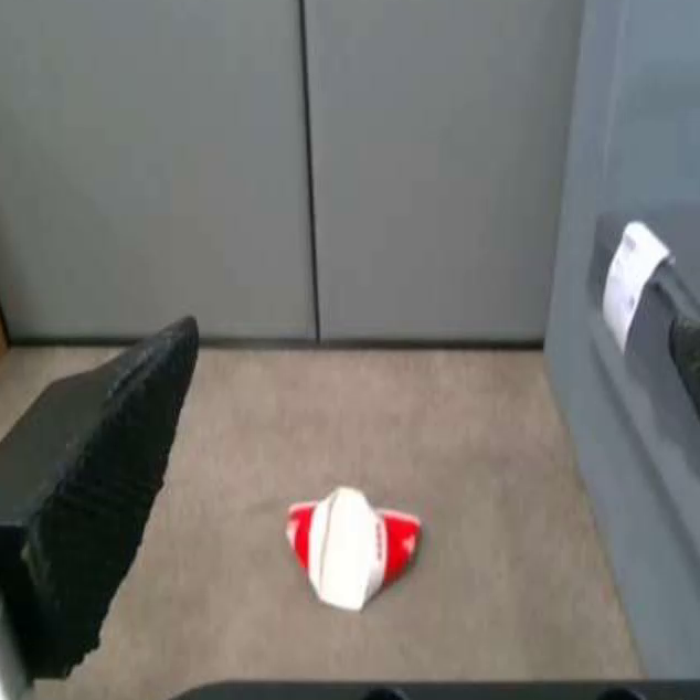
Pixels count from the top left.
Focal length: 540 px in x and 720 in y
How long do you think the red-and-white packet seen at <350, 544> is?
Roughly 14.5 cm.
